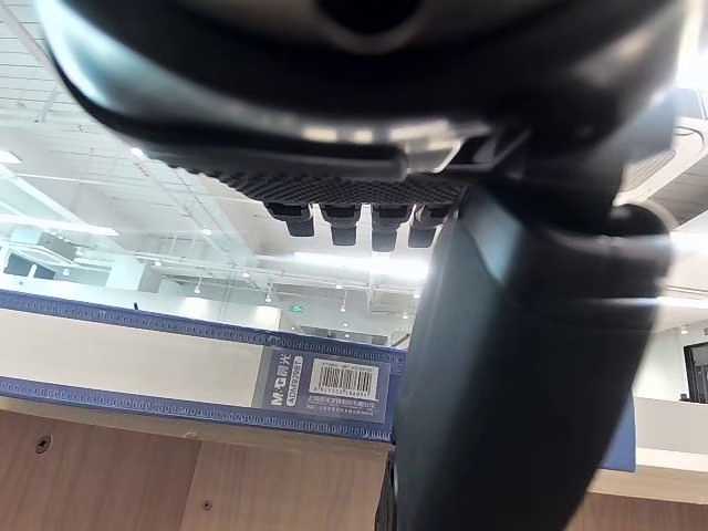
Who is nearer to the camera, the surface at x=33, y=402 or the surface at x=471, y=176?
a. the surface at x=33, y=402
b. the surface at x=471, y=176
b. the surface at x=471, y=176

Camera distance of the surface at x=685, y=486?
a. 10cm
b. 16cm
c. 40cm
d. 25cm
b. 16cm

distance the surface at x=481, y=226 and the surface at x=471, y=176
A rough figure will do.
1cm

